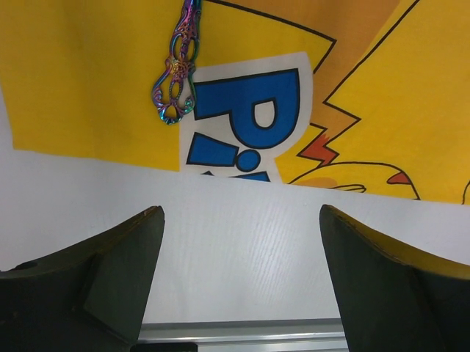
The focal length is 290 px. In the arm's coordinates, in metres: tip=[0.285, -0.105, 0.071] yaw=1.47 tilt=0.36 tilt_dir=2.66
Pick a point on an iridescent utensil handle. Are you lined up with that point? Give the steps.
Iridescent utensil handle: pixel (180, 65)
Going straight down, the gripper lands at: (230, 162)
Error right in the image ≈ -0.027 m
Error up in the image ≈ 0.065 m
Image right, in the arm's axes = (cos(yaw), sin(yaw)) = (cos(1.47), sin(1.47)) = (0.101, 0.995)
Image up, in the arm's axes = (-sin(yaw), cos(yaw)) = (-0.995, 0.101)
Move = error right · image right + error up · image up = -0.027 · (0.101, 0.995) + 0.065 · (-0.995, 0.101) = (-0.067, -0.020) m
Target = tip + move = (0.285, -0.105) + (-0.067, -0.020) = (0.218, -0.125) m
Distance to move = √((-0.067)² + (-0.020)²) = 0.070 m
Lined up (within 0.02 m)? 0.070 ≥ 0.02, so no
